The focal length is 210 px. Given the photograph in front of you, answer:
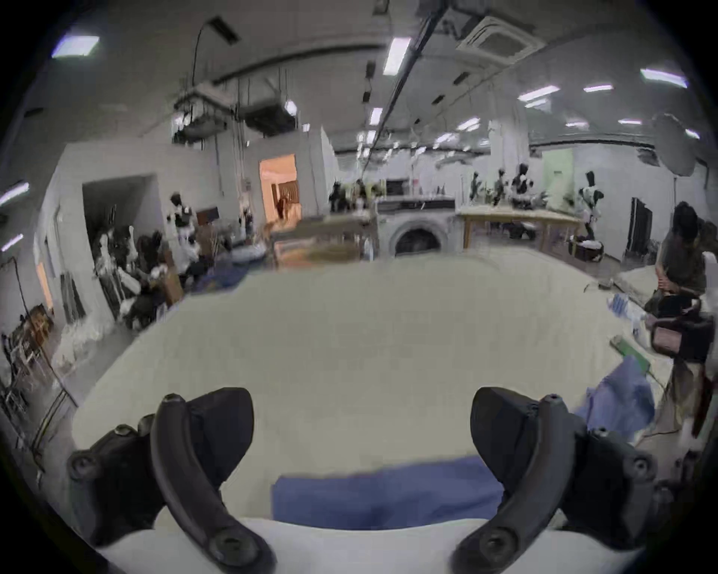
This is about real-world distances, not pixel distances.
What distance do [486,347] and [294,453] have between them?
42.8cm

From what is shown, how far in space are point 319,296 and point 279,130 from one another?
20.785 feet

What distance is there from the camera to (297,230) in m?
1.471

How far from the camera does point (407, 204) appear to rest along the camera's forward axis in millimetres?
1349

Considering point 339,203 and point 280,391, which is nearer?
point 280,391

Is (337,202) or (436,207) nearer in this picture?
(436,207)

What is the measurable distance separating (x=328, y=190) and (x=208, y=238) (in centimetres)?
371.6

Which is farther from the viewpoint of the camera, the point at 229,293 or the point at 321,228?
the point at 321,228

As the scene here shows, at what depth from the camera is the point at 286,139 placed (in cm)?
502.4

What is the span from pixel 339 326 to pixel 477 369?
350mm

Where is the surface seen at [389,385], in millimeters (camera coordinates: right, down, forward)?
(56, 180, 362)

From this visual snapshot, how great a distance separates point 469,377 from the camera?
1.134ft

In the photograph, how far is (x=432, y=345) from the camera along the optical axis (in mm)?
448

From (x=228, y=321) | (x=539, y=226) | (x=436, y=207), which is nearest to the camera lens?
(x=228, y=321)

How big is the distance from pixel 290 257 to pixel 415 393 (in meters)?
1.792

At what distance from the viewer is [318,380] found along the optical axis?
38.6 cm

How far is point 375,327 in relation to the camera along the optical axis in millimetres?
535

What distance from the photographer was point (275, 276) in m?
0.982

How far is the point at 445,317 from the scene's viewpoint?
0.539m

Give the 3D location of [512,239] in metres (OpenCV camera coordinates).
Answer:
(3.254, -1.028, 3.691)

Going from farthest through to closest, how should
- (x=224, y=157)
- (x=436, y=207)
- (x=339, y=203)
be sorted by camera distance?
(x=224, y=157) > (x=339, y=203) > (x=436, y=207)

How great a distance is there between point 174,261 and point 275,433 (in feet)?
16.594

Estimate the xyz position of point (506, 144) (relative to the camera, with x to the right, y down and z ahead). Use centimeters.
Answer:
(436.2, -427.0, 438.1)
